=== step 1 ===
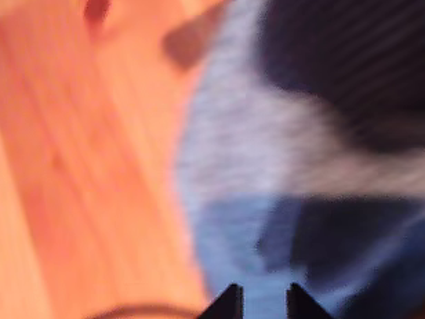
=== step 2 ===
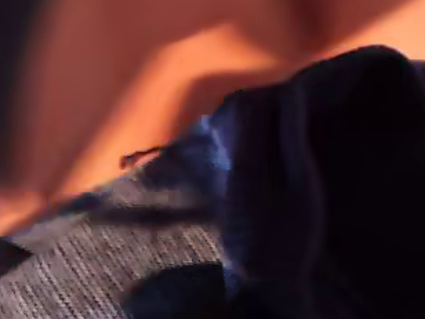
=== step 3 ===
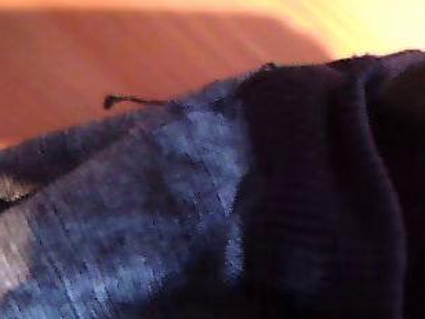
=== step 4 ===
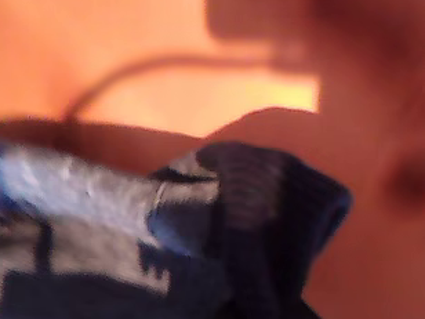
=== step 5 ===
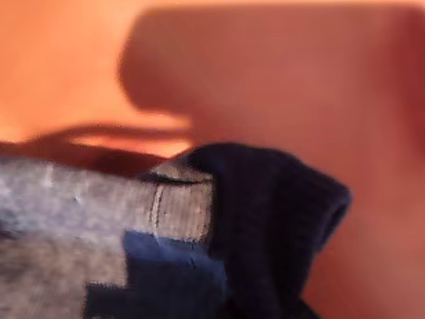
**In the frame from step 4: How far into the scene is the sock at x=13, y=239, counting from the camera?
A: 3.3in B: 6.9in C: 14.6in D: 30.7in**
B

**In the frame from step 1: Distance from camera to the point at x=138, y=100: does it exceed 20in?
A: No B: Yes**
A

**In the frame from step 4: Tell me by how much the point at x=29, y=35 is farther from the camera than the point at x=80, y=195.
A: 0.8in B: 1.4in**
B

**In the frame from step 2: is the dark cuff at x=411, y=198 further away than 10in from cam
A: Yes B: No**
B

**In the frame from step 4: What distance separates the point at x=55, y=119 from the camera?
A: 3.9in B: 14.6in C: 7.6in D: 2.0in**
C

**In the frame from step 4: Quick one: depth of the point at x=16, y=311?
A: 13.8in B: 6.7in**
B

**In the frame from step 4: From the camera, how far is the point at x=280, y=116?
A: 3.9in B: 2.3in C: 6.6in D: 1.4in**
C

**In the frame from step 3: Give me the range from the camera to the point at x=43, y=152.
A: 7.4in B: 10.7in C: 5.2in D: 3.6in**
C

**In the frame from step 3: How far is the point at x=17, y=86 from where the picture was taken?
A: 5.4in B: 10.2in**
A

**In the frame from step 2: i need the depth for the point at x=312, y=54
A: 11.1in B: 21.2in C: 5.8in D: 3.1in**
C

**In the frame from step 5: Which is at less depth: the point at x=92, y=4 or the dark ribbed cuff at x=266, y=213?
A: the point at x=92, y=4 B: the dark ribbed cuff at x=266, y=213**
B

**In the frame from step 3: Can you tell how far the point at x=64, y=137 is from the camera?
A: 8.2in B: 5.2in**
B

